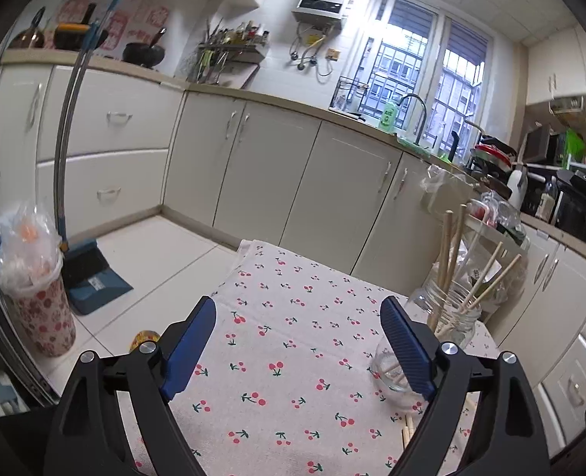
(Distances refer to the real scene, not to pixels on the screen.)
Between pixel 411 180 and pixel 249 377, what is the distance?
0.953 meters

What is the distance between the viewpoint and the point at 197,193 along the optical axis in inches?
45.11

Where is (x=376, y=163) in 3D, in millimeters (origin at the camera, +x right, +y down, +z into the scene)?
(344, -307, 909)

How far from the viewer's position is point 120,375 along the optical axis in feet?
0.179

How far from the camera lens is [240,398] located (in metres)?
0.149

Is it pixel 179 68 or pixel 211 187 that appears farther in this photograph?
pixel 179 68

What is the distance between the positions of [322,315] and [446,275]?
6.32 inches

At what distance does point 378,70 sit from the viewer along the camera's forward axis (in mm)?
1275

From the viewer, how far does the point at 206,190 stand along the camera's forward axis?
1129 millimetres

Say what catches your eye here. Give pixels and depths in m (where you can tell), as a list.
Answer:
- smaller glass jar (391,374)
- cherry-print cloth (283,332): 0.236 m
- tall glass jar (452,316)

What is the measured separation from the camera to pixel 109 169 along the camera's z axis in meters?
0.744

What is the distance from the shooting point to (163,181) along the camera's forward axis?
1151 mm

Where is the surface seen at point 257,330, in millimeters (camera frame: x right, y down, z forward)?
(-35, 93, 224)

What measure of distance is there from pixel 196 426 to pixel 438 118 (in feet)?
6.108

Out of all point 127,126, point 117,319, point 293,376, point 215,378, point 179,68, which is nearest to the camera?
point 215,378

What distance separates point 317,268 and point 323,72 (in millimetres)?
1449

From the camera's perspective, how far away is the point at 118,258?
794mm
